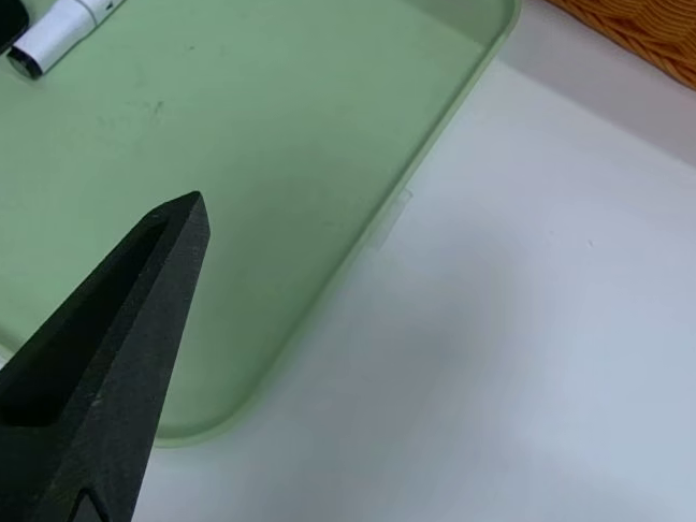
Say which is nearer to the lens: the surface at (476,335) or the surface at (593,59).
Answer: the surface at (476,335)
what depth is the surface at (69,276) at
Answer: 27.7 centimetres
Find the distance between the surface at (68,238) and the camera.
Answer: 28.2 centimetres
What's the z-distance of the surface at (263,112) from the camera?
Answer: 30.5 centimetres
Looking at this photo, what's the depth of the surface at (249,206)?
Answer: 29.0 centimetres
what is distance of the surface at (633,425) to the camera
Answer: 26.8 centimetres
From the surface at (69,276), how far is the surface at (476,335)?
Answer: 15.9 centimetres
